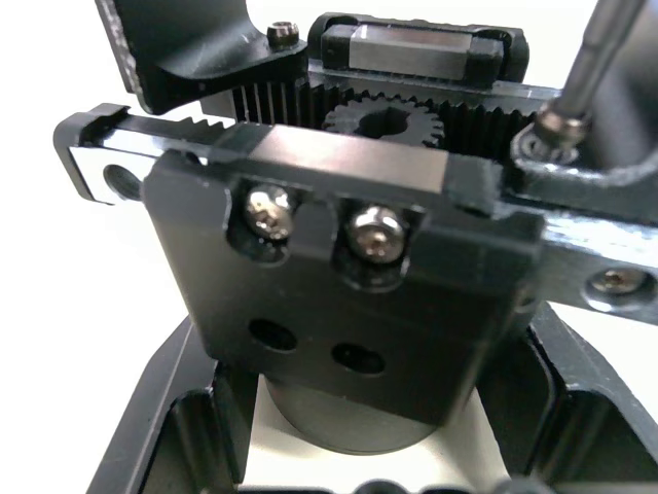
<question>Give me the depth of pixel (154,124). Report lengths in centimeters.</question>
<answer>Somewhere near 5.8 centimeters.</answer>
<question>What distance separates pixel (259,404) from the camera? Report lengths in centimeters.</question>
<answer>Estimated at 9.0 centimeters.</answer>
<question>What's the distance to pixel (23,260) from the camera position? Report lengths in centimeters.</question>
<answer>12.0 centimeters.</answer>
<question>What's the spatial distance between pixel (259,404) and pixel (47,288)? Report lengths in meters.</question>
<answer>Best guess: 0.072 meters.</answer>
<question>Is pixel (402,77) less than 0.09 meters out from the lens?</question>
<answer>Yes.</answer>
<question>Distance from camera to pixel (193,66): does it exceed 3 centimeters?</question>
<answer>Yes.</answer>
